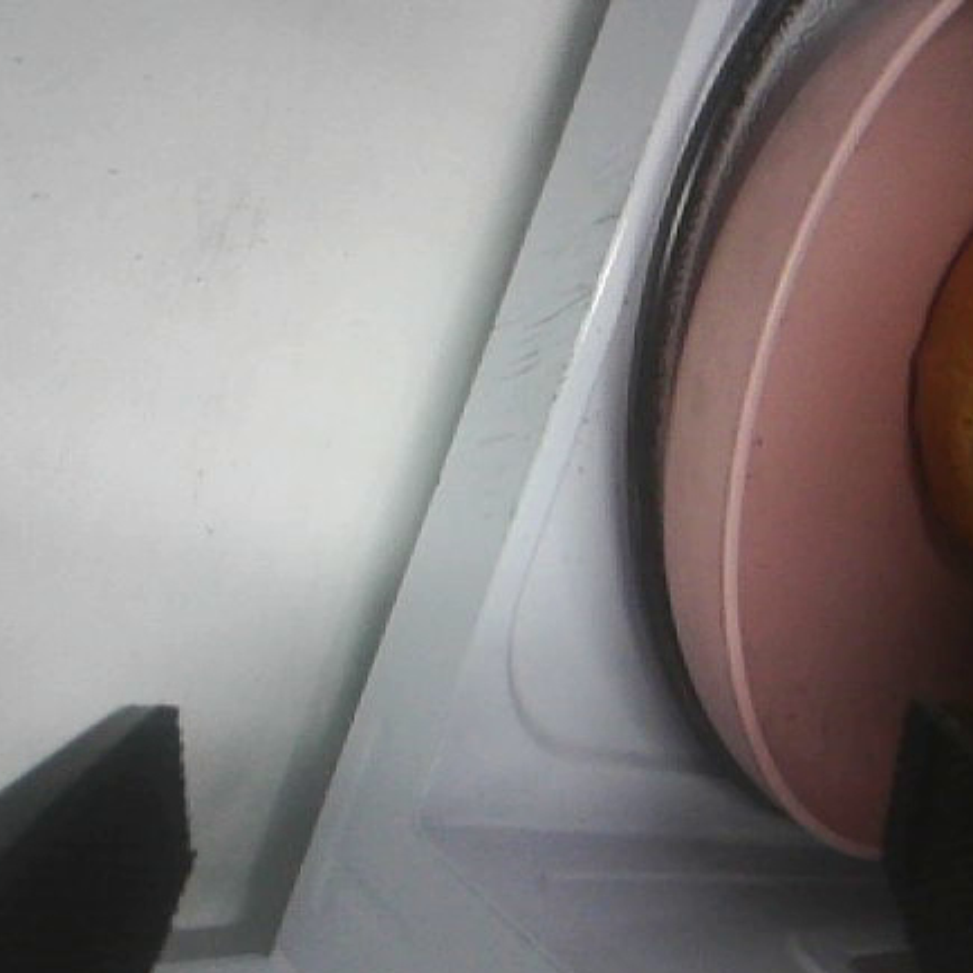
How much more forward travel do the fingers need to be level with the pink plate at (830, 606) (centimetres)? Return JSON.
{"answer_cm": 13.4}
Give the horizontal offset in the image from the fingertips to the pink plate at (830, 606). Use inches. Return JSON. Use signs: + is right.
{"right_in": 2.8}
